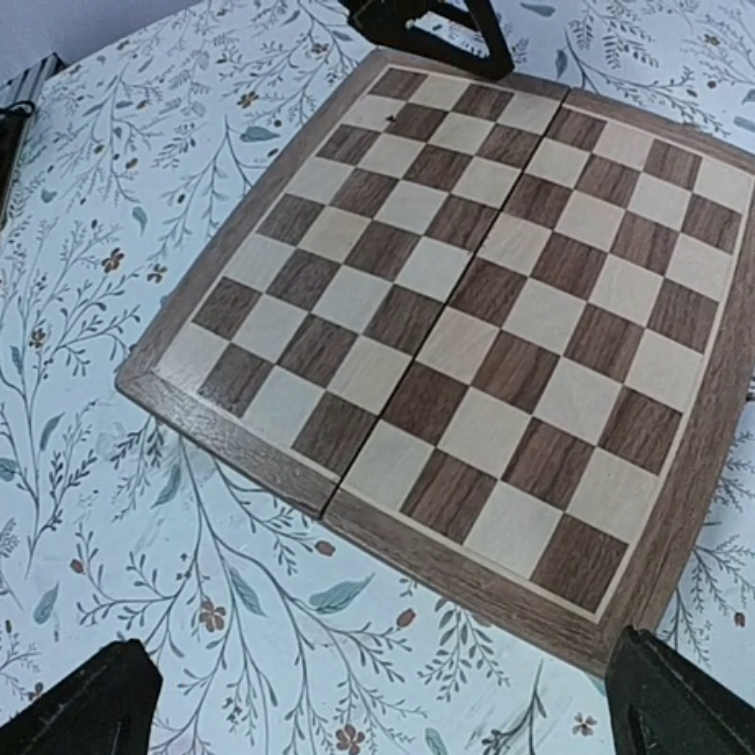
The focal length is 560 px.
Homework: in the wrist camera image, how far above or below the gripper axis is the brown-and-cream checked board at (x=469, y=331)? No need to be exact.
Up 6 mm.
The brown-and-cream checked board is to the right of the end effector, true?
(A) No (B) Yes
(B) Yes
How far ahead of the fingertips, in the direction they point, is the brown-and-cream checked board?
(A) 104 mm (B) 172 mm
(B) 172 mm
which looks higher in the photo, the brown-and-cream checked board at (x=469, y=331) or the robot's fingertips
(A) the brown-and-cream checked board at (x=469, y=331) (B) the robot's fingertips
(A) the brown-and-cream checked board at (x=469, y=331)
